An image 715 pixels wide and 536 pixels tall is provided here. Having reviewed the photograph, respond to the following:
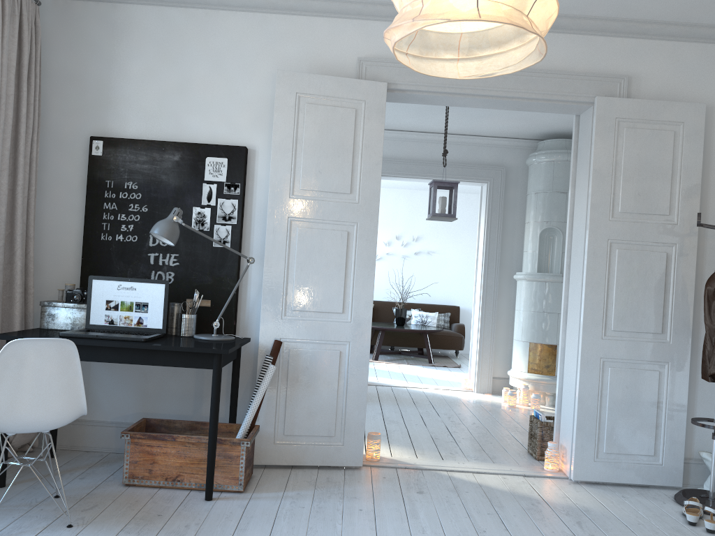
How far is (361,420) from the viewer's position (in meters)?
3.73

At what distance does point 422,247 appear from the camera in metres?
10.8

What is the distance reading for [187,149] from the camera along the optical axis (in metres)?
3.75

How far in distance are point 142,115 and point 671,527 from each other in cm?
374

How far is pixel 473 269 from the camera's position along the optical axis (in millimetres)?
10842

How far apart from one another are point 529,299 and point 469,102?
9.72 ft

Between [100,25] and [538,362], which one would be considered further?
[538,362]

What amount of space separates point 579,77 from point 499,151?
3083mm

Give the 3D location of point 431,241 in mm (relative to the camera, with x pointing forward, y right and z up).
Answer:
(10840, 1302, 658)

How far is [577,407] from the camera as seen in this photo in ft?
12.3

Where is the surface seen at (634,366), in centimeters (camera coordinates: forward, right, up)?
(375, 168, -52)

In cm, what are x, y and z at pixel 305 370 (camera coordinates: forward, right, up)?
(367, -31, -54)

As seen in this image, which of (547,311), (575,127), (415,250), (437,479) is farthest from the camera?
(415,250)

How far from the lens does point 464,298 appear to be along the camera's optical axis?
1083 cm

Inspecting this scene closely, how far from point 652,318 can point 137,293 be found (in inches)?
119

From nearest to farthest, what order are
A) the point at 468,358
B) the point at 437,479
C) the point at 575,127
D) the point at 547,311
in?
the point at 437,479, the point at 575,127, the point at 547,311, the point at 468,358

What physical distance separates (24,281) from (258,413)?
1.57 metres

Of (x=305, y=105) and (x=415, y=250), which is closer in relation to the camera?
(x=305, y=105)

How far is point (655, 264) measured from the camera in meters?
3.74

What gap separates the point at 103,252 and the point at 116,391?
0.85m

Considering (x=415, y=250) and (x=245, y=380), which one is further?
(x=415, y=250)

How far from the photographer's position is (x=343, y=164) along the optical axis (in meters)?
3.71

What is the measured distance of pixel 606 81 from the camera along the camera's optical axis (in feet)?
12.4
